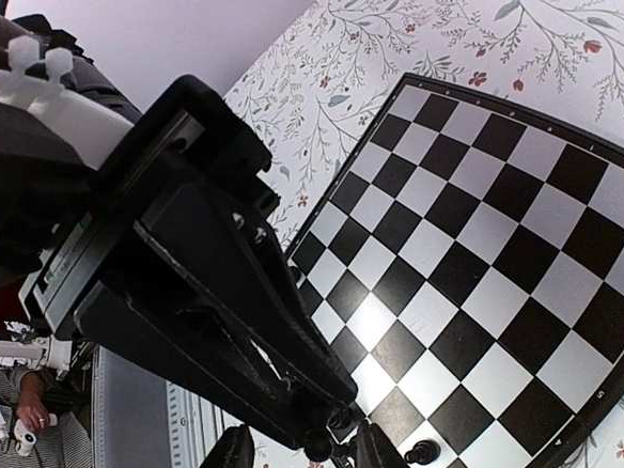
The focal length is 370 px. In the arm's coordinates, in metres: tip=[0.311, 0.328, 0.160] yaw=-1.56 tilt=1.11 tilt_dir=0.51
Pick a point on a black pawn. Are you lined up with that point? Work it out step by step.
Black pawn: pixel (426, 451)
Going straight down, the gripper lands at: (316, 439)
Offset right in the picture ≈ -0.024 m (as if seen from straight overhead; perspective puts the point's pixel right of the landing spot)
Offset up in the picture ≈ -0.019 m
Picture right, in the arm's axes = (cos(yaw), sin(yaw)) = (cos(-1.56), sin(-1.56)) = (0.011, -1.000)
Picture up, in the arm's axes = (-sin(yaw), cos(yaw)) = (1.000, 0.011)
Move = offset right × picture right + offset up × picture up = -0.024 × (0.011, -1.000) + (-0.019) × (1.000, 0.011) = (-0.019, 0.024) m
Target = tip + move = (0.311, 0.328) + (-0.019, 0.024) = (0.292, 0.352) m
Distance to move = √((-0.019)² + 0.024²) = 0.031 m
Lined up (within 0.02 m)? 0.031 ≥ 0.02, so no
